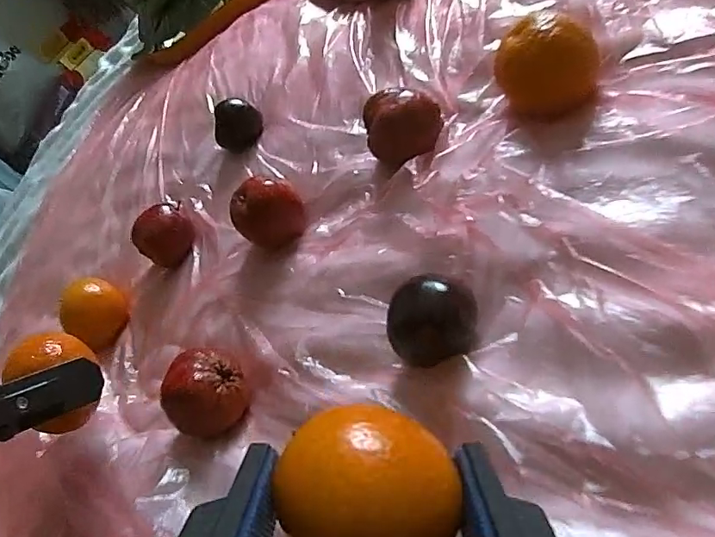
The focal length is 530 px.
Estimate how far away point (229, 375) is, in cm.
19.2
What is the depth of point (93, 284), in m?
0.256
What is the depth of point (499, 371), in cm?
14.6
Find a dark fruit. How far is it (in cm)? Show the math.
Location: (430, 326)
Edge pixels: (432, 275), (432, 365)
Apparent size = 365 - 275 = 90 px
Physical size ≈ 2.7 cm
Depth = focal length * physical size / apparent size = 530 * 2.7 / 90 = 15.9 cm
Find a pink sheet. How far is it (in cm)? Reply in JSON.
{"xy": [703, 368], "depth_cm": 11.9}
